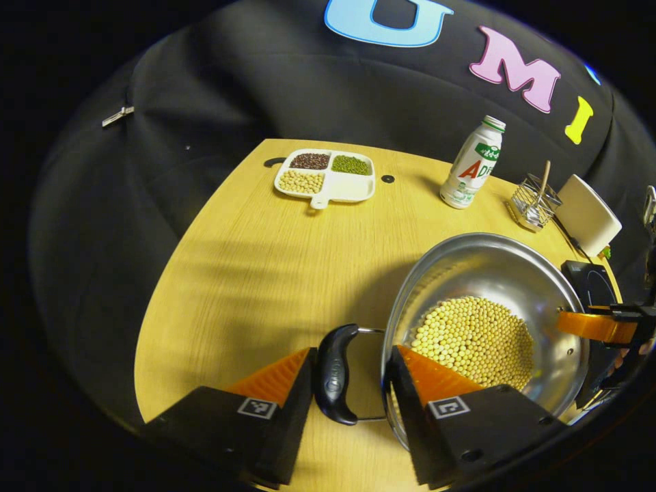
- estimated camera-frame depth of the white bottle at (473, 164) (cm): 26.4
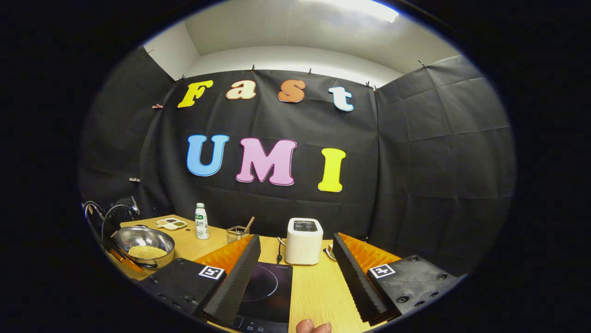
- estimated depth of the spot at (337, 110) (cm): 100.3
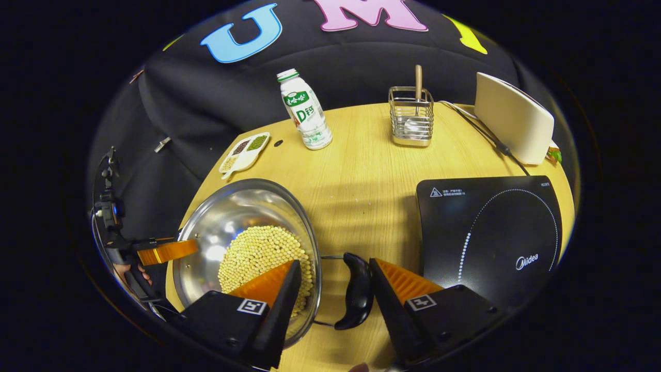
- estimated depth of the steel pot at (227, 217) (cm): 23.2
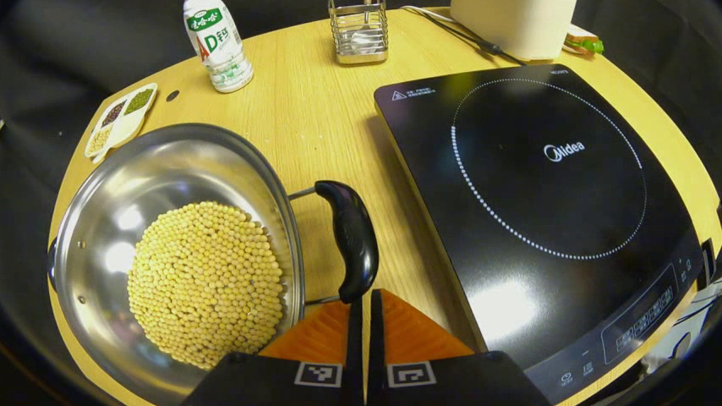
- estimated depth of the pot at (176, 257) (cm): 20.6
